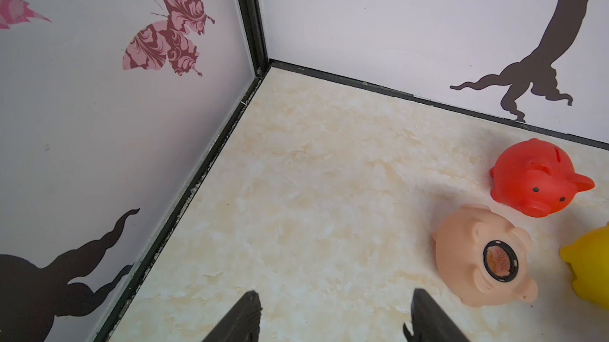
By how much should the gripper move forward to bring its tips level with the yellow piggy bank @ (605, 256)?
A) 0.65 metres B) 0.09 metres C) 0.34 metres D) 0.17 metres
D
In the left-right direction, how far is the yellow piggy bank @ (605, 256) from the fingers?
A) left: 0.37 metres B) right: 0.37 metres
B
How far left/right must the TCP travel to sit in line with the red piggy bank @ (537, 181)?
A) right: 0.31 metres B) left: 0.31 metres
A
Is the peach-pink piggy bank @ (483, 249) left or right of the gripper, and by how much?
A) left: 0.18 metres B) right: 0.18 metres
B
